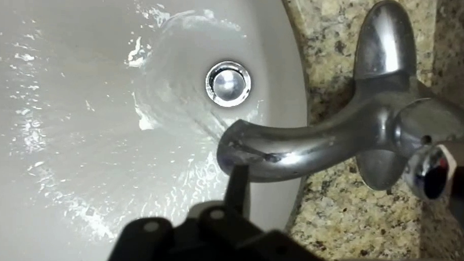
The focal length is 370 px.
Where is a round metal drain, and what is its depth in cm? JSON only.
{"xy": [228, 83], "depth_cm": 43.0}
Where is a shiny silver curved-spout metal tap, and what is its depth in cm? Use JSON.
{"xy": [395, 126], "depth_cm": 24.7}
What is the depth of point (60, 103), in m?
0.37
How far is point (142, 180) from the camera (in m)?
0.42
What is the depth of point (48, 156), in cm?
37.4
